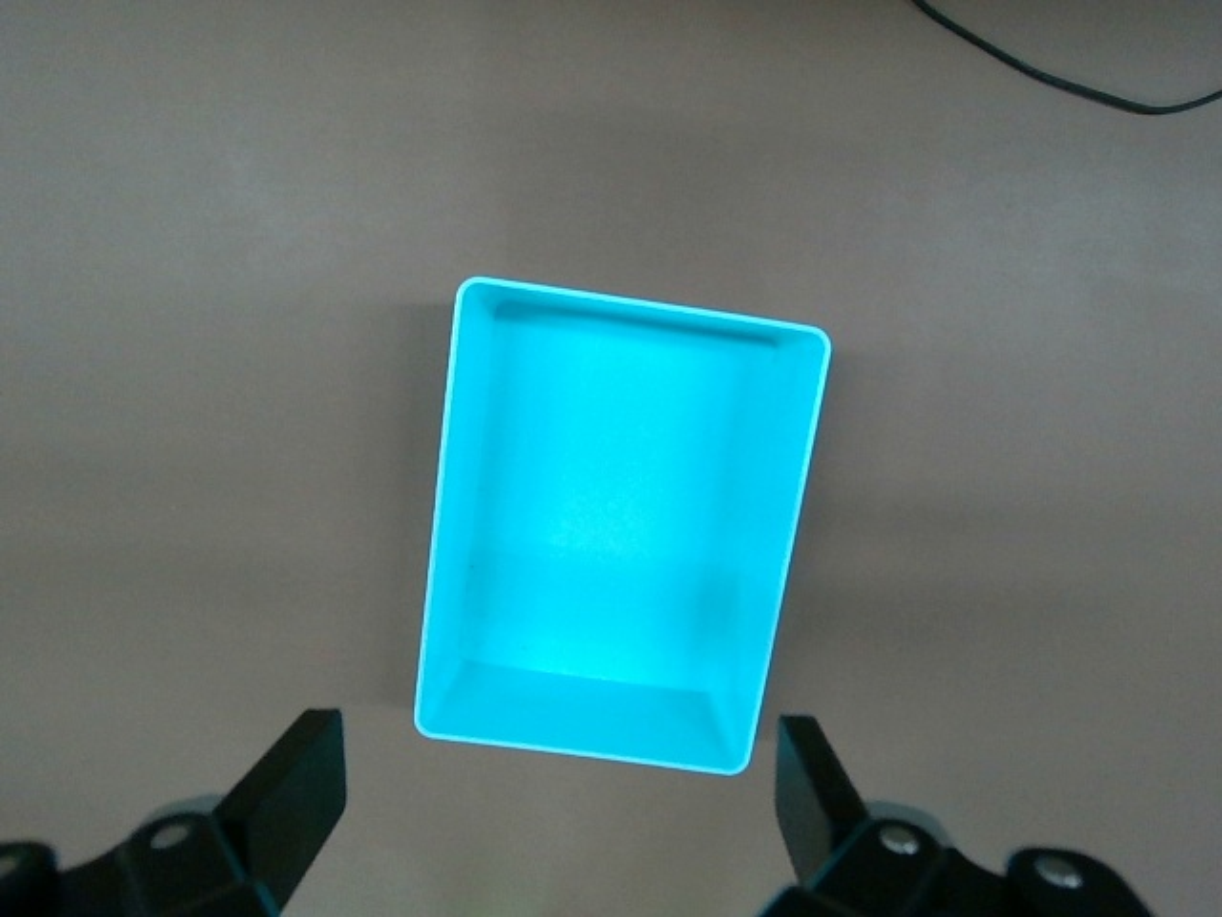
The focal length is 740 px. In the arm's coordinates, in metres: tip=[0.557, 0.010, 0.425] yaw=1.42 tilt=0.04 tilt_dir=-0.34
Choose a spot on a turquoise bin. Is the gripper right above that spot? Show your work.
Turquoise bin: at (631, 438)
Where the gripper would land: (600, 453)
Error right in the image ≈ 0.024 m
Error up in the image ≈ 0.012 m
Image right, in the arm's axes = (cos(yaw), sin(yaw)) = (cos(1.42), sin(1.42)) = (0.150, 0.989)
Image up, in the arm's axes = (-sin(yaw), cos(yaw)) = (-0.989, 0.150)
Move = error right × image right + error up × image up = 0.024 × (0.150, 0.989) + 0.012 × (-0.989, 0.150) = (-0.008, 0.026) m
Goal = tip + move = (0.557, 0.010) + (-0.008, 0.026) = (0.549, 0.036) m
Length of the move = √((-0.008)² + 0.026²) = 0.027 m
Lined up (within 0.02 m)? 0.027 ≥ 0.02, so no
